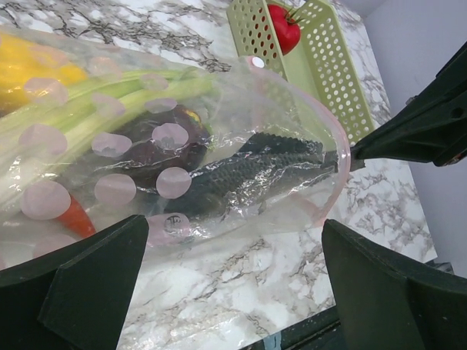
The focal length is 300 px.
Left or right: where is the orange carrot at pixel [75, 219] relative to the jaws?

left

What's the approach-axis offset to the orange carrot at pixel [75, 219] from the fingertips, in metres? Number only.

0.039

